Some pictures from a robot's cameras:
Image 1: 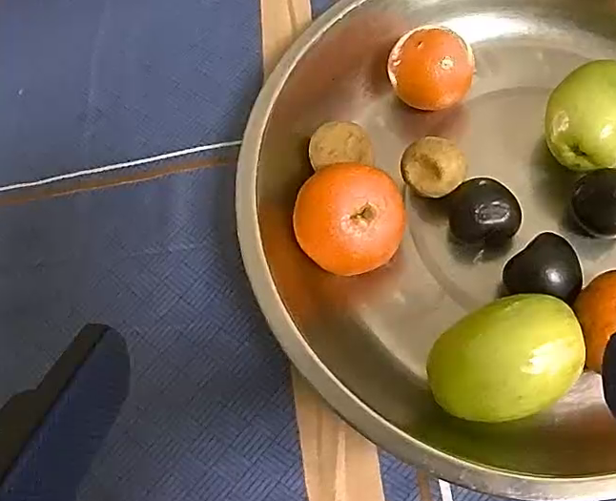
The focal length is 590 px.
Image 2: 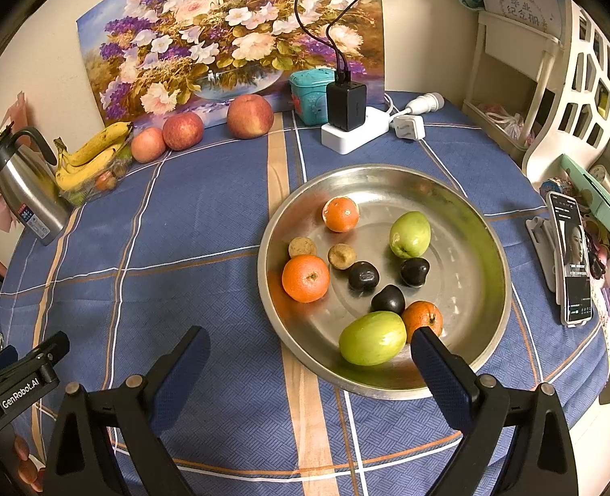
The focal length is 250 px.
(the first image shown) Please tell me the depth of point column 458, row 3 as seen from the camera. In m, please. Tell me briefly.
The z-distance from the camera to point column 458, row 3 is 0.249m.
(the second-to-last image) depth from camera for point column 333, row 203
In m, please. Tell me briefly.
Point column 333, row 203 sits 0.198m from the camera.
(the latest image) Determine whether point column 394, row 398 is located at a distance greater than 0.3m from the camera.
No
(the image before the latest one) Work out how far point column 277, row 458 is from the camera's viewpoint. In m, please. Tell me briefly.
The range from the camera to point column 277, row 458 is 0.198m.
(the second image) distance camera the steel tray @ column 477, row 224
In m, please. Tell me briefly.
The distance between the lens and the steel tray @ column 477, row 224 is 0.215m.
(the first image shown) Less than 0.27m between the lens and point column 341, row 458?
Yes
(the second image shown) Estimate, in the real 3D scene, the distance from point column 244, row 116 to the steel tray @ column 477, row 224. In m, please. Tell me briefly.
As the crow flies, point column 244, row 116 to the steel tray @ column 477, row 224 is 0.349m.
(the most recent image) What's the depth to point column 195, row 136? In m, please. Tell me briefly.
Point column 195, row 136 has a depth from the camera of 0.376m.
